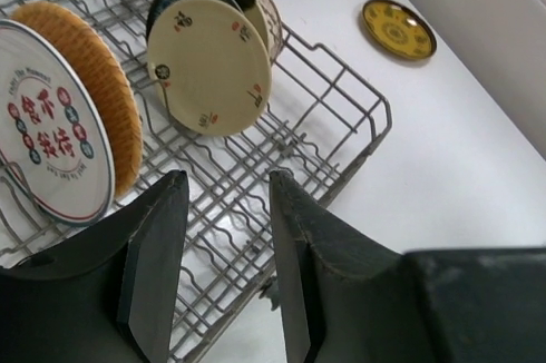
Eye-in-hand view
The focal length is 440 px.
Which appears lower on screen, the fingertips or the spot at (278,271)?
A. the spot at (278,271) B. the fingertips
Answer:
A.
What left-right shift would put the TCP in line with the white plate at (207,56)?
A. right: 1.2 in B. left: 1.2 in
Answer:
B.
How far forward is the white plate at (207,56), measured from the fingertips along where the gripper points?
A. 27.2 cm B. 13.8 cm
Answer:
A.
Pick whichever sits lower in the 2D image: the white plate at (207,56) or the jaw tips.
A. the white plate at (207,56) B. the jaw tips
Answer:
B.
